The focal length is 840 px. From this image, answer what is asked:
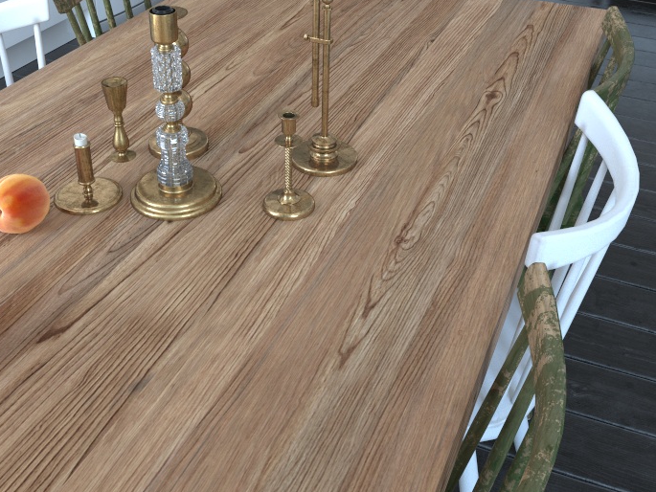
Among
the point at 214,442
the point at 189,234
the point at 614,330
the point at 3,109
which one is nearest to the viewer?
the point at 214,442

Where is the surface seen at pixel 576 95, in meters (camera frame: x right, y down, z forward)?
(0.49, -0.30, 1.63)

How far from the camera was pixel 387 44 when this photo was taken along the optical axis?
183 centimetres

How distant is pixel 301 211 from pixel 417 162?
0.83 feet

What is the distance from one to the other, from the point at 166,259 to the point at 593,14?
1.33 m

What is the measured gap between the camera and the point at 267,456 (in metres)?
0.92

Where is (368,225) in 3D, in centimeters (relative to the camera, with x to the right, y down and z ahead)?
(6, -3, 126)

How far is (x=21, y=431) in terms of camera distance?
3.11ft

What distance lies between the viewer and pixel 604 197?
8.70 ft

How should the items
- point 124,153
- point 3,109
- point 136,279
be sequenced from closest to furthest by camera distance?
1. point 136,279
2. point 124,153
3. point 3,109

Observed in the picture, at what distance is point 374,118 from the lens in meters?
1.54

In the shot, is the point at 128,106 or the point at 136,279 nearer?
the point at 136,279

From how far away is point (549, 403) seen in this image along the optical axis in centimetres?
86

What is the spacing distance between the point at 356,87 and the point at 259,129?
10.1 inches

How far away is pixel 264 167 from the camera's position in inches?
54.8

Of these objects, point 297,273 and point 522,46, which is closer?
point 297,273

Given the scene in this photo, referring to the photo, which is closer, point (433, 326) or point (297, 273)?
point (433, 326)

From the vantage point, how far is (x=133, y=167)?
54.5 inches

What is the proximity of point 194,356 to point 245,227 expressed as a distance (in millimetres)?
270

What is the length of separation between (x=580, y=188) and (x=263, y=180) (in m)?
0.69

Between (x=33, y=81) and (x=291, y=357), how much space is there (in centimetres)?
91

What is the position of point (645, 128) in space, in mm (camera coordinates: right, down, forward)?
(1170, -427, 3036)

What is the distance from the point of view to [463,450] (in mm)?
1117
